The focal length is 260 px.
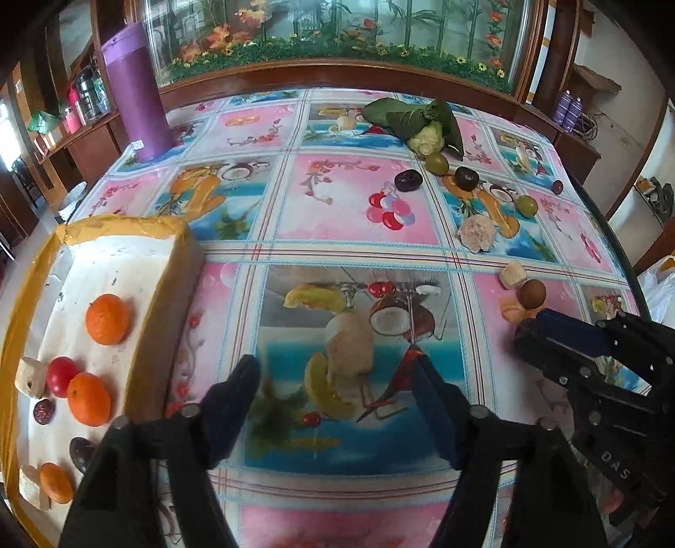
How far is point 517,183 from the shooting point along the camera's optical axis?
255 mm

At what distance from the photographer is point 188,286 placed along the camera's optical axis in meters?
0.151

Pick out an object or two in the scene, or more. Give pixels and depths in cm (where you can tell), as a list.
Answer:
- table [359, 236]: 18.7 cm
- oranges [108, 319]
- tall purple flask [137, 97]
- yellow-rimmed box [177, 270]: 13.5 cm

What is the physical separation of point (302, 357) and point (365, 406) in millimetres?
44

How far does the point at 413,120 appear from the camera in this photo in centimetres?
24.0

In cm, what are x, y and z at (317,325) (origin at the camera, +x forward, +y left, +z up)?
(15.0, 1.0, -2.0)

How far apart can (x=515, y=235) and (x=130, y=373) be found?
0.304 meters

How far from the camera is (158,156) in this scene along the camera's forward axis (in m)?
0.270

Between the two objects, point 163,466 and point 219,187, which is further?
point 219,187

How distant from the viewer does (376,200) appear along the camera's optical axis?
8.26 inches

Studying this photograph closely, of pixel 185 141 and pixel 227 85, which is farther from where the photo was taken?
pixel 227 85

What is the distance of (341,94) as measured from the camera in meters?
0.325

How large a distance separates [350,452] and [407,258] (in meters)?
0.131

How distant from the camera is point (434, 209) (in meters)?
0.207

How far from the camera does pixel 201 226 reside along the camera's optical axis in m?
0.192

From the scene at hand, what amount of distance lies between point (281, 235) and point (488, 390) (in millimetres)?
177

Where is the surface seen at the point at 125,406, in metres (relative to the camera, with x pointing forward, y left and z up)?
(0.080, 0.094, -0.053)
